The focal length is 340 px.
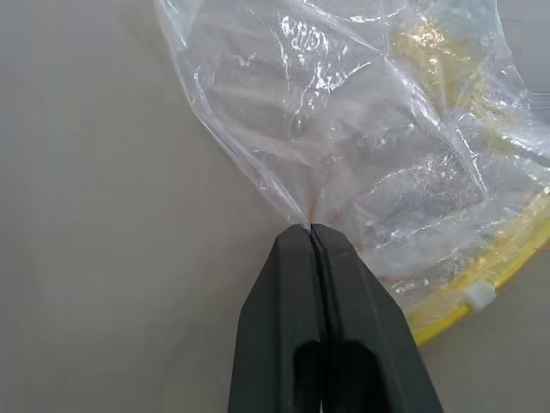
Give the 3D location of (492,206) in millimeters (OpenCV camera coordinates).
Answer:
(75, -1, 116)

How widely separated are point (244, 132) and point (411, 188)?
59mm

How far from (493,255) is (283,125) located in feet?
0.252

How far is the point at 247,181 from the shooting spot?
0.099 m

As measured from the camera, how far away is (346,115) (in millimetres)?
115

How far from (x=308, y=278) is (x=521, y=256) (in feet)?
0.254

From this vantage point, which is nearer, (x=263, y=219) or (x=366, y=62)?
(x=263, y=219)

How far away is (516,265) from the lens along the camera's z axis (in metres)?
0.102

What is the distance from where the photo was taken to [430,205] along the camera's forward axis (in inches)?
4.50

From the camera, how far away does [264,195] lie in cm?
10.0

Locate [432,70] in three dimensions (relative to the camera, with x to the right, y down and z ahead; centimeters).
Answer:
(6.1, -5.4, 13.1)

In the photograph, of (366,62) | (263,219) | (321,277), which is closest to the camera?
(321,277)

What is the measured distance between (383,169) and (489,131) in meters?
0.049

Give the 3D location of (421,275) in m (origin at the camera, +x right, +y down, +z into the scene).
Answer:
(0.044, 0.020, 0.102)

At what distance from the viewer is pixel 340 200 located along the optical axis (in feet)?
0.356

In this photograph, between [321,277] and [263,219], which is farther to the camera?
[263,219]

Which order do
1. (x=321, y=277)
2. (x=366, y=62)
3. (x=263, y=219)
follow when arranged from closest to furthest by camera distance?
(x=321, y=277), (x=263, y=219), (x=366, y=62)

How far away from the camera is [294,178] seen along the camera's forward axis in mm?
105

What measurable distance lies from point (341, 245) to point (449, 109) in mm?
83

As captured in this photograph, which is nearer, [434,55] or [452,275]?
[452,275]

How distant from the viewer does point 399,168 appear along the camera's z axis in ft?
0.381

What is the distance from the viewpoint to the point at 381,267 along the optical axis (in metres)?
0.103

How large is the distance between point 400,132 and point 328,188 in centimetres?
3.4
